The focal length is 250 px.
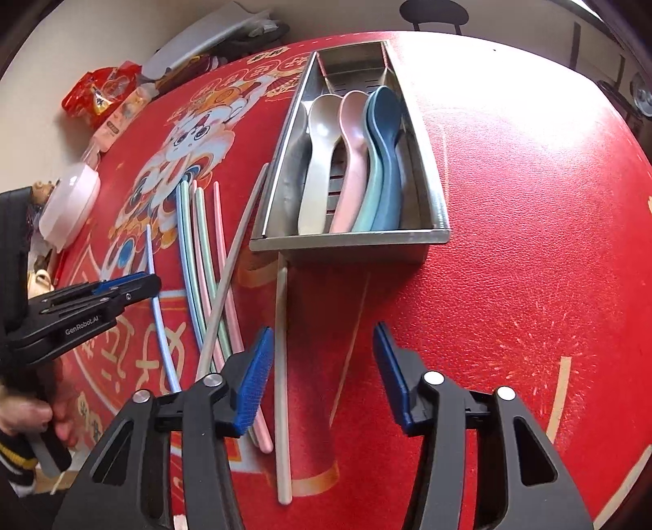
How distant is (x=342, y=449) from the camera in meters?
0.112

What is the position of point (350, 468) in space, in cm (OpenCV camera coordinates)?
(1.6, 10.7, 10.6)

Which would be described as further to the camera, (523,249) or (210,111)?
(210,111)

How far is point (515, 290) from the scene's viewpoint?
0.115 metres

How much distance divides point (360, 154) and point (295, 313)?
112 millimetres

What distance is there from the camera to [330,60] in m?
0.230

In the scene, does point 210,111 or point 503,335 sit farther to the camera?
point 210,111

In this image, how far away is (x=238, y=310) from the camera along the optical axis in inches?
6.36

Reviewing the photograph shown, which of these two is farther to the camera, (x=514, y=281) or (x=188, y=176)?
(x=188, y=176)

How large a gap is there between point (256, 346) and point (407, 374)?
0.060 metres

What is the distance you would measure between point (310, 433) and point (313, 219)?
126mm

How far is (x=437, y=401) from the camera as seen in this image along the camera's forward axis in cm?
6.5

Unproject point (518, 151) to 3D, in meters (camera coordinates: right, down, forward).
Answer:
(0.165, -0.101, 0.144)

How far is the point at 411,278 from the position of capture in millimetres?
137

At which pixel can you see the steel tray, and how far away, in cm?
(351, 239), 11.1 cm

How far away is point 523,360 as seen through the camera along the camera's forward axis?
0.327ft

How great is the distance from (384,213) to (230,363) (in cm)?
10.8

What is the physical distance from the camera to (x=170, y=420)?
0.194ft

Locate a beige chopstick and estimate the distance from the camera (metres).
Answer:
(282,387), 0.129 metres
